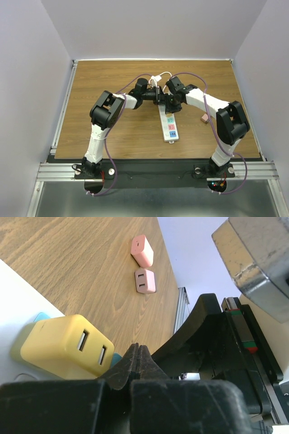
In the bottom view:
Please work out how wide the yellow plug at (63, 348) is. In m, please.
0.050
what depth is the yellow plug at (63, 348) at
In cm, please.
8.5
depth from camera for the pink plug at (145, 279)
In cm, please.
32.2
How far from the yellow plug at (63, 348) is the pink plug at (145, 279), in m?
0.259
